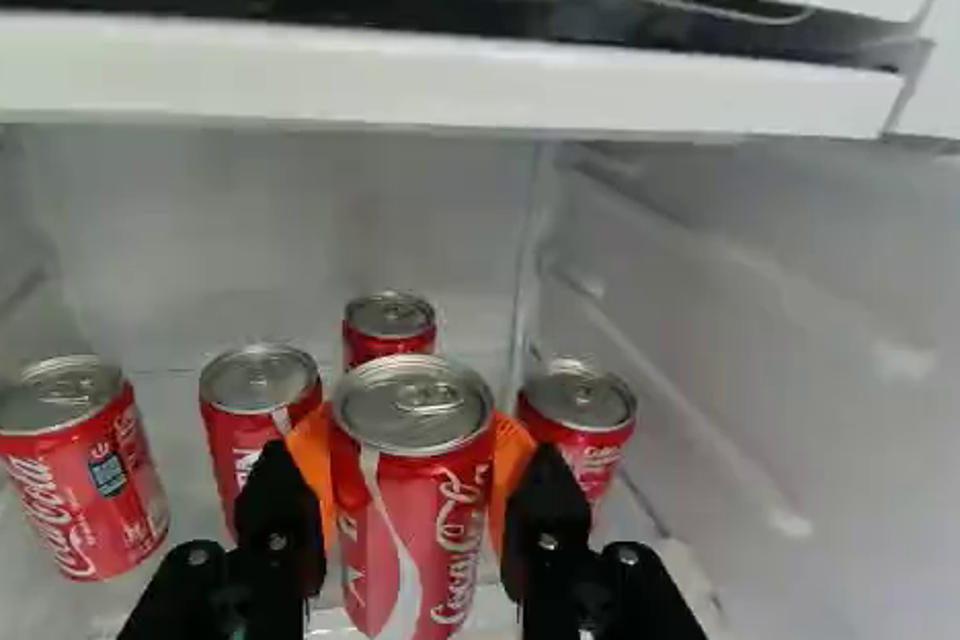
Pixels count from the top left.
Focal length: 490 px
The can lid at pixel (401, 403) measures 5cm across.
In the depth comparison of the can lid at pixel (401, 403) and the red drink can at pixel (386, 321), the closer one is the can lid.
